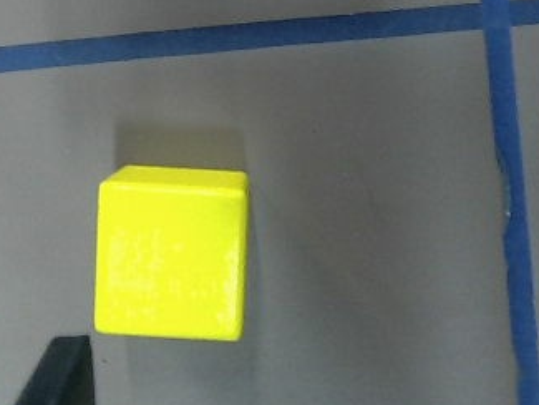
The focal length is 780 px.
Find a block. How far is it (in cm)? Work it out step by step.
Location: (171, 223)
Endpoints: (96, 249), (244, 255)
Size in the image = √((244 - 96)² + (255 - 249)²) = 148 px
Physical size ≈ 4.9 cm
Depth = focal length · physical size / size in the image = 780 · 4.9 / 148 = 25.8 cm
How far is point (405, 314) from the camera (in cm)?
31.3
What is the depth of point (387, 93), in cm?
30.6
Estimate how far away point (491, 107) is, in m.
0.305
